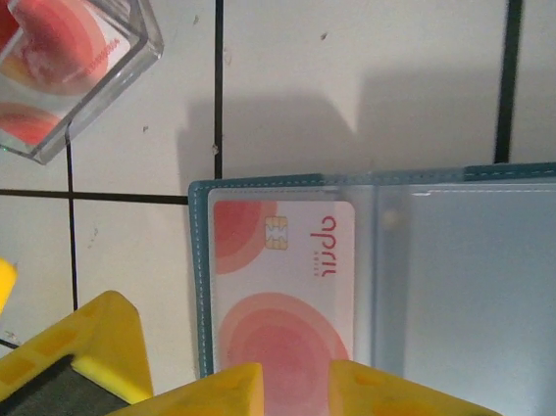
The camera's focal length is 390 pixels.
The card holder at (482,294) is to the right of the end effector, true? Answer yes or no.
Yes.
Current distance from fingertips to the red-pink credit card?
Roughly 46 mm.
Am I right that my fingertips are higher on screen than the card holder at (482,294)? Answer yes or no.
No.
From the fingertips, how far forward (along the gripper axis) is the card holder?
Roughly 21 mm.
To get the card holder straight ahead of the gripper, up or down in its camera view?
Up.
